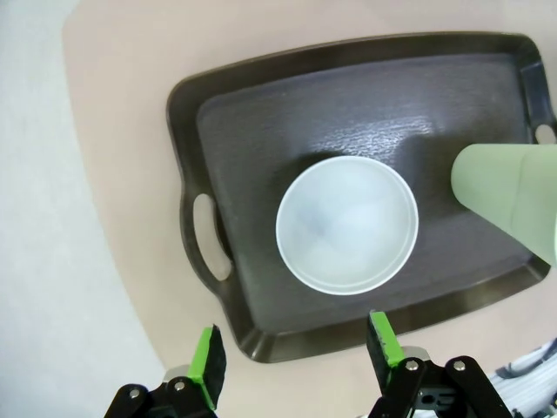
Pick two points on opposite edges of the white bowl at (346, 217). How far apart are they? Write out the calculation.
Actual span ≈ 12.1 cm
Edge pixels: (347, 156), (347, 294)
Apparent span = 294 − 156 = 138 px
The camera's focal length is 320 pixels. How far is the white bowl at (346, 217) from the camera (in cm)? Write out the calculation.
Depth = focal length × actual span ÷ apparent span = 320 × 12.1 ÷ 138 = 28.1 cm
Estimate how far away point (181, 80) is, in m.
0.26
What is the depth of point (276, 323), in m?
0.33
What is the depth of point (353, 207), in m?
0.28
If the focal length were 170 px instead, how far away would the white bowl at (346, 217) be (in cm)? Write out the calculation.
Depth = focal length × actual span ÷ apparent span = 170 × 12.1 ÷ 138 = 14.9 cm
